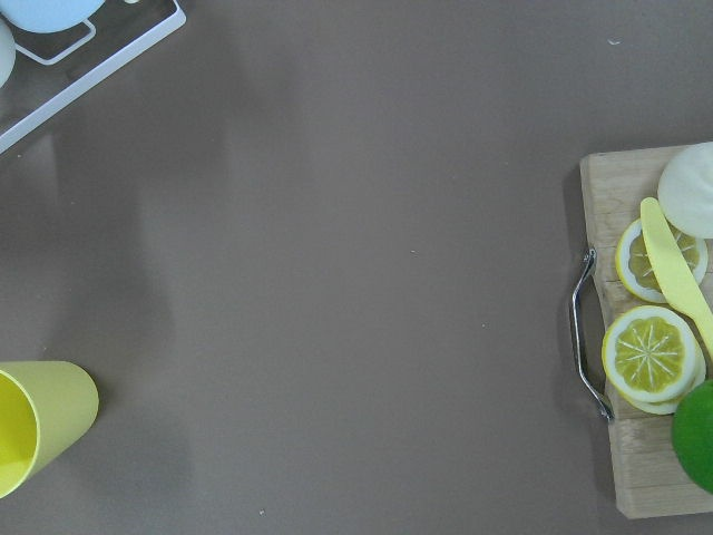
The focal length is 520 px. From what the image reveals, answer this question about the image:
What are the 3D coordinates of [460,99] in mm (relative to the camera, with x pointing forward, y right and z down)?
(359, 72, -119)

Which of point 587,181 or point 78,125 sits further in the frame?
point 78,125

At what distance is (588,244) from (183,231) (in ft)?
0.910

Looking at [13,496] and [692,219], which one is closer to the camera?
[692,219]

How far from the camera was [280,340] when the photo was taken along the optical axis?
1.170ft

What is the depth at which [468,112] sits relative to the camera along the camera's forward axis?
35.9 cm

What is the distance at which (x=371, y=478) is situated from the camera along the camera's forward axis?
13.83 inches

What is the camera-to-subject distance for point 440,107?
0.360 metres

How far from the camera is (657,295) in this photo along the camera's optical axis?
33.0 cm

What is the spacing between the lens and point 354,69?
0.362 m

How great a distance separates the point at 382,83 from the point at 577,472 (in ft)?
0.973

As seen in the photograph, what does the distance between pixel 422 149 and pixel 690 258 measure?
7.32 inches

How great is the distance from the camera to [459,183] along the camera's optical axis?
1.173 feet

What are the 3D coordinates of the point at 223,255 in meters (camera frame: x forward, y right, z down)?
(0.360, -0.093, -0.010)

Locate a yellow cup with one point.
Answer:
(33,425)

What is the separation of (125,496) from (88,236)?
7.15 inches

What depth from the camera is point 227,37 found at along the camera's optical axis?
1.201ft

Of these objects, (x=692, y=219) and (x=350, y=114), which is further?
(x=350, y=114)
